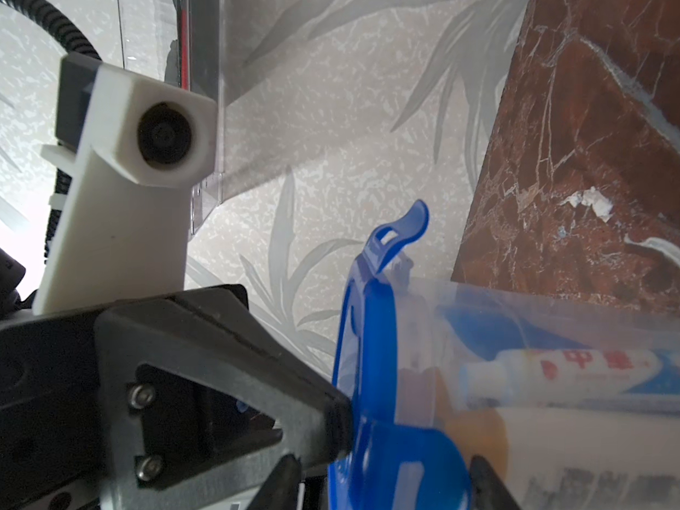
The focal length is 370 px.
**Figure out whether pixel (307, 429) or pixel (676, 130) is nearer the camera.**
pixel (307, 429)

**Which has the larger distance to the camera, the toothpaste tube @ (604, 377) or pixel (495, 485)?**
toothpaste tube @ (604, 377)

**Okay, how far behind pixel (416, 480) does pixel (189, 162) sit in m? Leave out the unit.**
0.049

